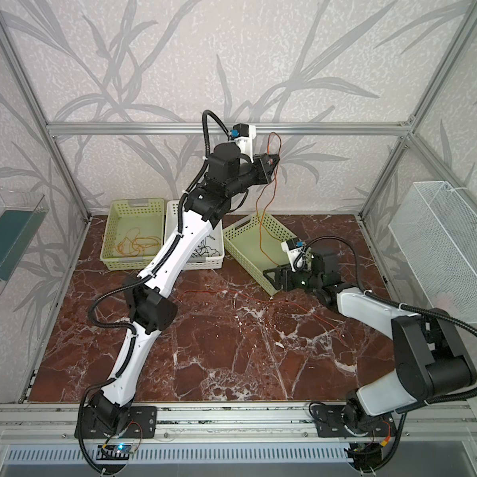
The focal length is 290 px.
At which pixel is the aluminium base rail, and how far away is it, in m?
(413, 422), 0.763 m
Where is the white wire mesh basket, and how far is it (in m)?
(471, 276), 0.625 m
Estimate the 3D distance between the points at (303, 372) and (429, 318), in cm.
42.6
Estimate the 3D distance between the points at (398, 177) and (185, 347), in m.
0.96
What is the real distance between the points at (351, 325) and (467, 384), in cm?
47.1
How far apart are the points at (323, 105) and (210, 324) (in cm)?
78.8
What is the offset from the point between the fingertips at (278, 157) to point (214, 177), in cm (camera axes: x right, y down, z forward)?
-16.5, 7.9, -13.6
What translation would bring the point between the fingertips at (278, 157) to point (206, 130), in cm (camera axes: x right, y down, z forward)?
-18.2, -0.8, -16.3
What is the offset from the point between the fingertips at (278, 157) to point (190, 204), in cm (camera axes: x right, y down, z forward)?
-21.6, 13.5, -12.9
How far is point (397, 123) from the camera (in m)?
0.97
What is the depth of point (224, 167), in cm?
59.0
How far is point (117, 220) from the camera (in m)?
1.20
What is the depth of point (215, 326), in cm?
92.8
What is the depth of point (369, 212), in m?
1.24
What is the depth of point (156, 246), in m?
1.11
